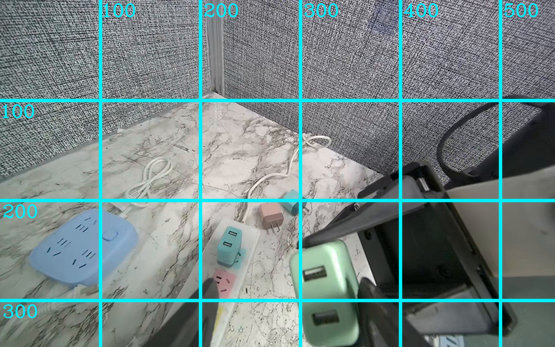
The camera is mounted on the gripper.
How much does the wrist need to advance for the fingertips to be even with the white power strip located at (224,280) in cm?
12.8 centimeters
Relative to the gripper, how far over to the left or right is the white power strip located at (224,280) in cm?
8.8 centimeters to the left
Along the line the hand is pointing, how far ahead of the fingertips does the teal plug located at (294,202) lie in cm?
29.0 centimeters
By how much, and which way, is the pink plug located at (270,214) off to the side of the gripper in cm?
2.6 centimeters to the left
